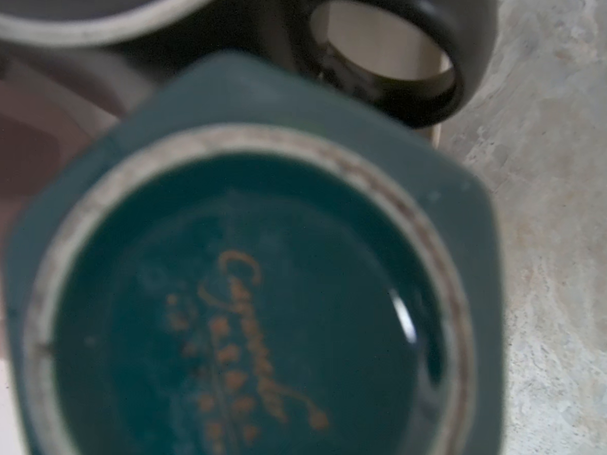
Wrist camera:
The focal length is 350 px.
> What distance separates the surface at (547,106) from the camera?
The depth is 15.0 cm.
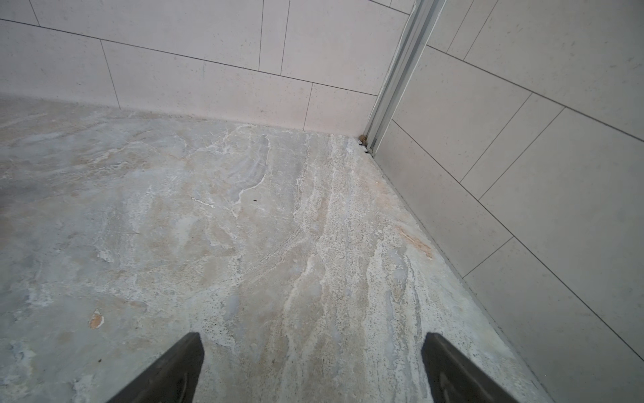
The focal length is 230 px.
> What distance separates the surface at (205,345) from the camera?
The depth is 16.1 cm.
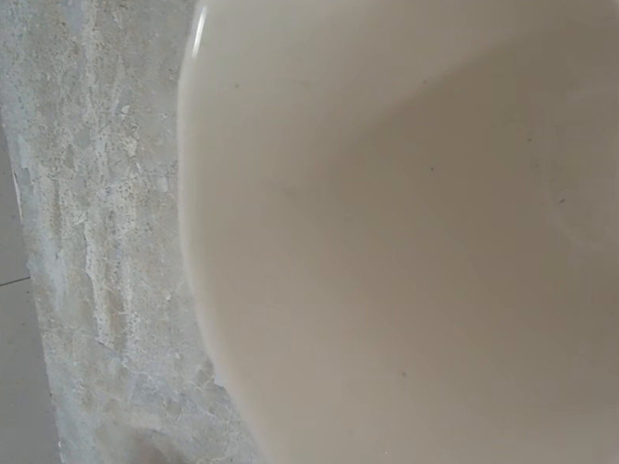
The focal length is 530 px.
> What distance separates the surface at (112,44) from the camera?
The depth is 25.9 cm.
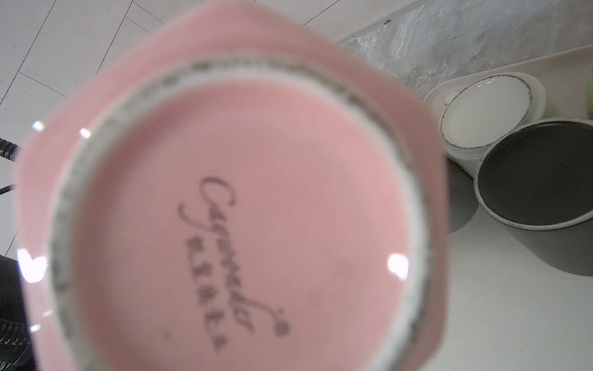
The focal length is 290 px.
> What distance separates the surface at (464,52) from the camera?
The depth is 44.6 cm.
